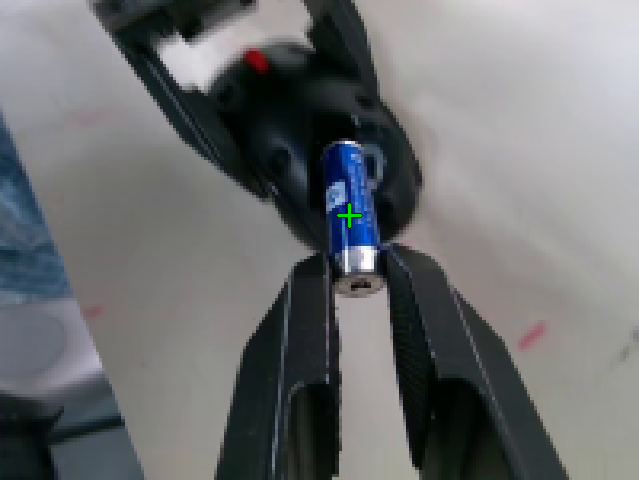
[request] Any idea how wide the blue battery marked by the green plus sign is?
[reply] It's about 13 mm across.
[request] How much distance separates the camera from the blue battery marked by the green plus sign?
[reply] The camera is 108 mm from the blue battery marked by the green plus sign.
